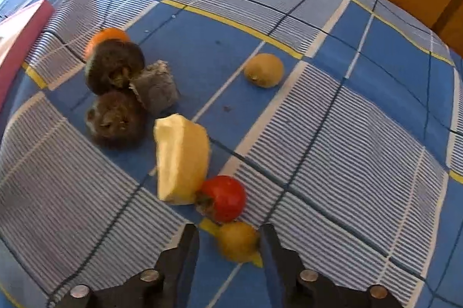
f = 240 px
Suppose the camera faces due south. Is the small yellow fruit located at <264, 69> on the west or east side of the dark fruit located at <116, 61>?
west
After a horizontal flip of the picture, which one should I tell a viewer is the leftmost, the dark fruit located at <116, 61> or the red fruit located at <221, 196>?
the red fruit
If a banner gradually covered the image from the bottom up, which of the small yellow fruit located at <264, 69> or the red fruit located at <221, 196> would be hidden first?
the red fruit
